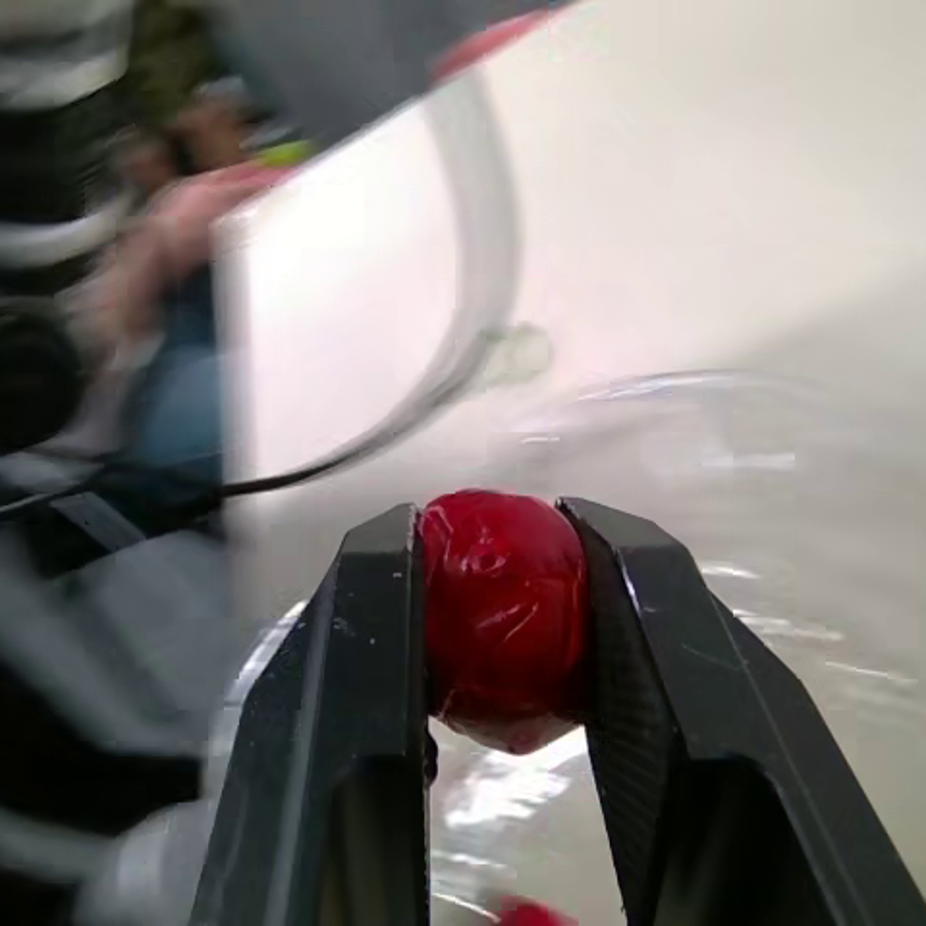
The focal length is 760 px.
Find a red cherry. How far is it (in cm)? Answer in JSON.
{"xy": [504, 554], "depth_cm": 7.9}
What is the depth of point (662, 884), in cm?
6.6
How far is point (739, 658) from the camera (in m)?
0.065
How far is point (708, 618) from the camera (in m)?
0.069
